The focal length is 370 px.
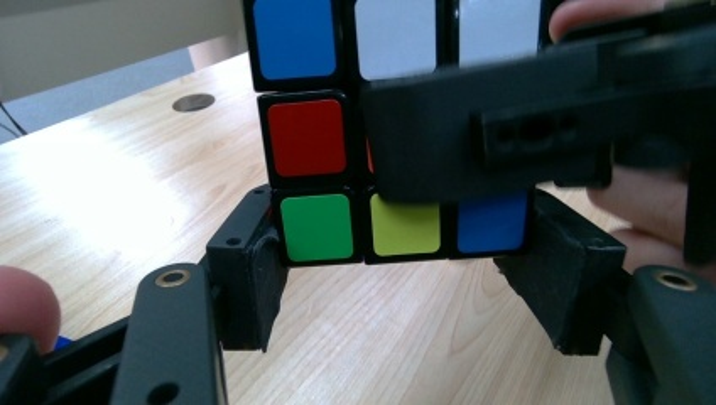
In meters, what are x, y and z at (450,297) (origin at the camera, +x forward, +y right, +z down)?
(0.225, 0.057, 0.058)

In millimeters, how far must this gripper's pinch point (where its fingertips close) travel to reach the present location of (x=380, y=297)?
128

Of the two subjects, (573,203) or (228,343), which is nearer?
(228,343)

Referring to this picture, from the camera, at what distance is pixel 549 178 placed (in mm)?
68

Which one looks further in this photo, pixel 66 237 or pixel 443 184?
pixel 66 237

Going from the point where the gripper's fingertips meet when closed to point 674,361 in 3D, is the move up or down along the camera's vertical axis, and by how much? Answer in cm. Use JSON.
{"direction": "down", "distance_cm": 2.0}

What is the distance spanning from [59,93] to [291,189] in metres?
2.18

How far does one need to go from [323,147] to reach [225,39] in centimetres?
209.0

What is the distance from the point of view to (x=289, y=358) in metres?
0.20

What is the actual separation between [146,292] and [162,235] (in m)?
0.23

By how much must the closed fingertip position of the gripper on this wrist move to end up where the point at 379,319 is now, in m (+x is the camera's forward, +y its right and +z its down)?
(0.103, 0.003, 0.067)

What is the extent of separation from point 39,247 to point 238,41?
186.7 centimetres

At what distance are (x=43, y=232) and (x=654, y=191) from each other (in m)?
0.37

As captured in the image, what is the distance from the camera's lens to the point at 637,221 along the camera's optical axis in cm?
10.7

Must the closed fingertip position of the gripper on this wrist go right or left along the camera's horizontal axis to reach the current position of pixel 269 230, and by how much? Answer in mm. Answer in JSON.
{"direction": "left", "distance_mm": 30}

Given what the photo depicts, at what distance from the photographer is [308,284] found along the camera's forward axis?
0.23m

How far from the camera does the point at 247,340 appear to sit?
7.7cm

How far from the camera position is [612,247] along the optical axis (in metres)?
0.07

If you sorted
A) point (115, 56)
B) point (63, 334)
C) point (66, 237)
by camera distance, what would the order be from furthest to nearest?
point (115, 56) > point (66, 237) > point (63, 334)

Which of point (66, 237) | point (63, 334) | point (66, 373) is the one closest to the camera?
point (66, 373)

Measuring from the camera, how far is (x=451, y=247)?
9.5 cm

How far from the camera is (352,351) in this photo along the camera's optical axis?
0.20 m

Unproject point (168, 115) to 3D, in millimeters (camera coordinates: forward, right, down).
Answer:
(416, -216, -99)

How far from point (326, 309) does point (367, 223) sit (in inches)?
6.11

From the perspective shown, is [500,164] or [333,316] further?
[333,316]

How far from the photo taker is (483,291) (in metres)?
0.23

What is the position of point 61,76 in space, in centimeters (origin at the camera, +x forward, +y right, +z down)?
(131.1, -106.7, -45.4)
